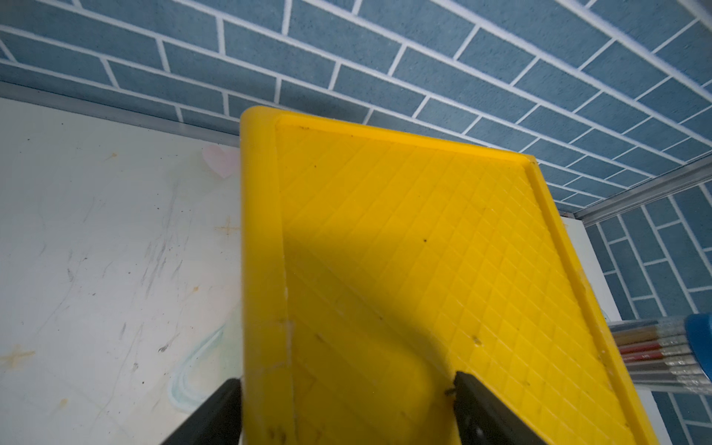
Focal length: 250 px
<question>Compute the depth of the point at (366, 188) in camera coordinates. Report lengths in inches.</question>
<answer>4.6 in from the camera.</answer>
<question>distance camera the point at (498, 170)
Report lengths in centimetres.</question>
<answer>Roughly 15.7 cm from the viewpoint.</answer>
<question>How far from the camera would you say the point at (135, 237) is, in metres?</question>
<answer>I'd say 0.268 m.</answer>
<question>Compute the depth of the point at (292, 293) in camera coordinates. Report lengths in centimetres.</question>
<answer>I'd say 8.6 cm.</answer>
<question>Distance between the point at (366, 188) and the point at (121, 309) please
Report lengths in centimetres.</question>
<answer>Around 27.6 cm, point to point.</answer>
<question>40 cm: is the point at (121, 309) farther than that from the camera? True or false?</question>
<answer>false</answer>
